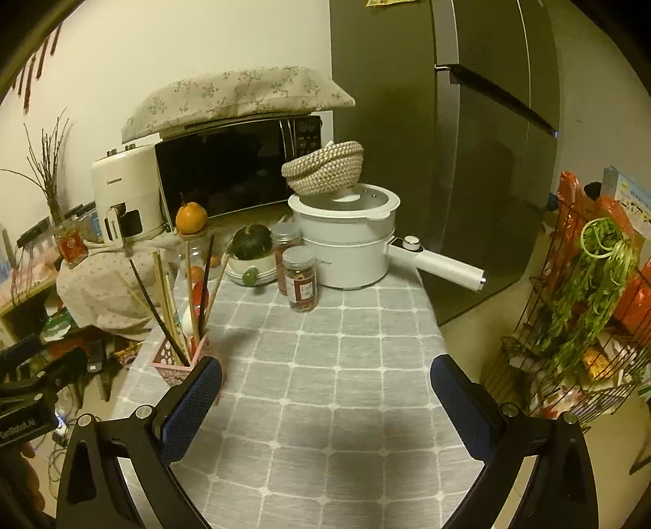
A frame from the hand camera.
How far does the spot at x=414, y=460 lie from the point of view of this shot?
25.2cm

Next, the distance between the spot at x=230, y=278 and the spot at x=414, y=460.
53.8cm

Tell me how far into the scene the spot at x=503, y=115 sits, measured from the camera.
42.3cm

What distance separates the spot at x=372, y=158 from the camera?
71.9cm

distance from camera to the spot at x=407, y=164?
58.6cm

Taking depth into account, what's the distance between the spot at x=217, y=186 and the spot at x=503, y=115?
79.2cm

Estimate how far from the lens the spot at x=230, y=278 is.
58.1cm

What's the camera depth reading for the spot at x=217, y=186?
56.9cm

